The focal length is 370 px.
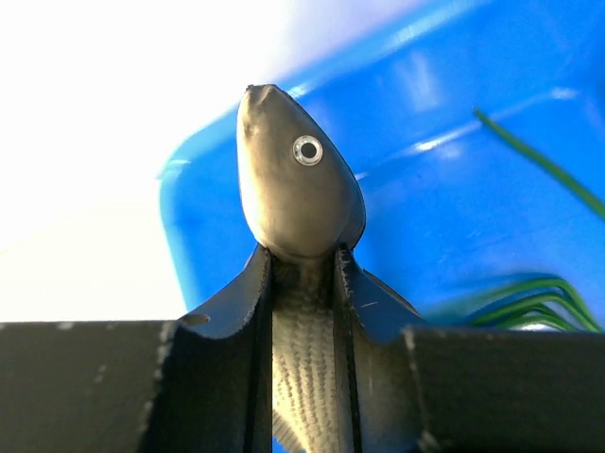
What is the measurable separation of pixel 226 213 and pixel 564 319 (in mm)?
251

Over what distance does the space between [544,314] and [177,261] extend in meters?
0.26

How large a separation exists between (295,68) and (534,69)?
167mm

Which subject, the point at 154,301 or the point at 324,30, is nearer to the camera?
the point at 324,30

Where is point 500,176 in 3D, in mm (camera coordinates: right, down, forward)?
(144, -33, 273)

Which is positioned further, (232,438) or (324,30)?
(324,30)

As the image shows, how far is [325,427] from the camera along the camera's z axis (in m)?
0.13

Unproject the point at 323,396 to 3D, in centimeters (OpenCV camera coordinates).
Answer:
(0.6, 6.4, 13.3)

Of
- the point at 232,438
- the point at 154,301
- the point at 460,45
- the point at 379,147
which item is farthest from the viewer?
the point at 154,301

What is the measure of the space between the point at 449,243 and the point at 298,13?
0.646 ft

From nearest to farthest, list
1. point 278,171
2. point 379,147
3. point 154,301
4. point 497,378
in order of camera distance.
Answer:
1. point 497,378
2. point 278,171
3. point 379,147
4. point 154,301

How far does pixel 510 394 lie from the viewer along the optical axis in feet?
0.12

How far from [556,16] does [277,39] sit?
0.572 ft

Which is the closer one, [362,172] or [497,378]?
[497,378]

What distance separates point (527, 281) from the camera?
26.1cm

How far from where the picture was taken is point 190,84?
0.28 metres

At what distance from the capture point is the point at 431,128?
0.936 feet

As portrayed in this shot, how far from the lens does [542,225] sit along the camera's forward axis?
0.26 m

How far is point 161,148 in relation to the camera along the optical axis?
1.100ft

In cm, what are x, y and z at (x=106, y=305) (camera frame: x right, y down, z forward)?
(-25.1, 10.6, 45.0)

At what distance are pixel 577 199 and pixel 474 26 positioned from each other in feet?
0.46

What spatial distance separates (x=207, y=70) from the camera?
276 mm

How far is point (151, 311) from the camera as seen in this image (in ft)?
1.38
